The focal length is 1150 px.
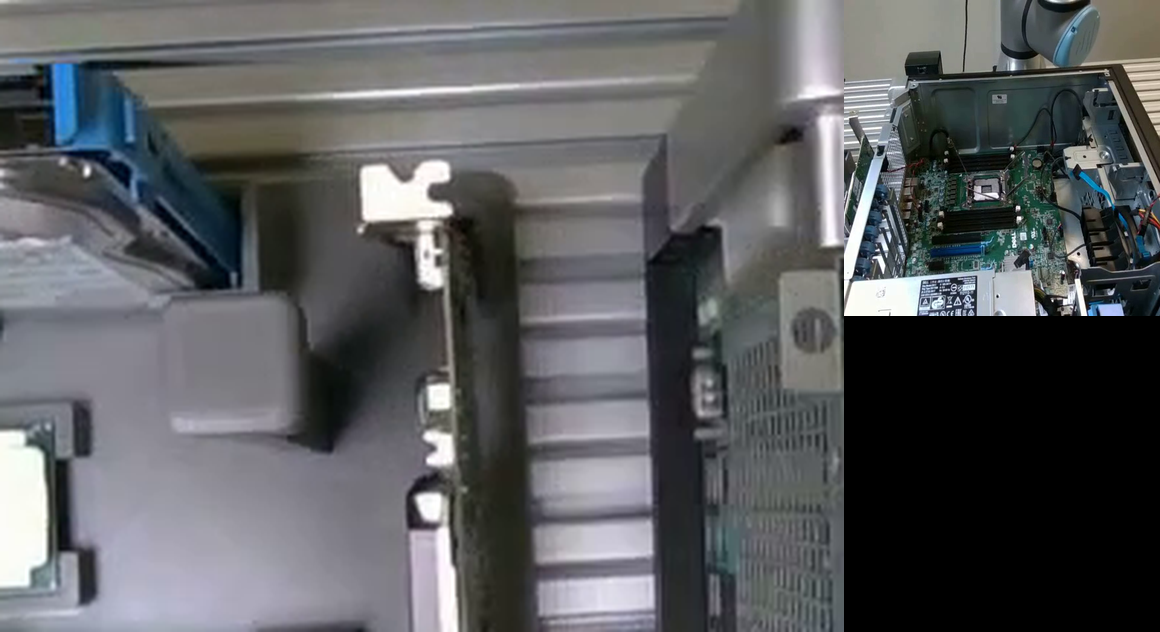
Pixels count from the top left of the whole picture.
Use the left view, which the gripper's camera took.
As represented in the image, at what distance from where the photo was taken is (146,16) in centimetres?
40.5

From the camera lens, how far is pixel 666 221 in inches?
13.26

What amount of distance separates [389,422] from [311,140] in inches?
3.92

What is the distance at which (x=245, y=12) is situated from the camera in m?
0.404

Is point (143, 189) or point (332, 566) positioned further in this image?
point (332, 566)

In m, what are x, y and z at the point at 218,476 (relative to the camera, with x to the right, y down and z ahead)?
(-0.066, 0.053, 0.370)

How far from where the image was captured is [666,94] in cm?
39.2

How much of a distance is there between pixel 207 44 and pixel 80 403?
0.129m

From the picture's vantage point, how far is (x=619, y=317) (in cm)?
38.2

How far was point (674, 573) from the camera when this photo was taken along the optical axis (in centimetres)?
35.0

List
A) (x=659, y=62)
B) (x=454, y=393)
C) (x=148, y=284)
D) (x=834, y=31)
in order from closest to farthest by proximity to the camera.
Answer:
(x=834, y=31) < (x=454, y=393) < (x=148, y=284) < (x=659, y=62)

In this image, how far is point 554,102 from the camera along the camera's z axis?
0.394 metres

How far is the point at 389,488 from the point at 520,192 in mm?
109

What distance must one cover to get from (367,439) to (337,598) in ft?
0.171

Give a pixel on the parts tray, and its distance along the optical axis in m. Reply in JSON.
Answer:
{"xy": [184, 581], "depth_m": 0.365}

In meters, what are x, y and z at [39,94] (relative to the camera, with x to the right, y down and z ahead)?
(-0.076, -0.043, 0.236)

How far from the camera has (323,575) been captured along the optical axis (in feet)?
1.191

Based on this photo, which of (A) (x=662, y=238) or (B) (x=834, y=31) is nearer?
(B) (x=834, y=31)
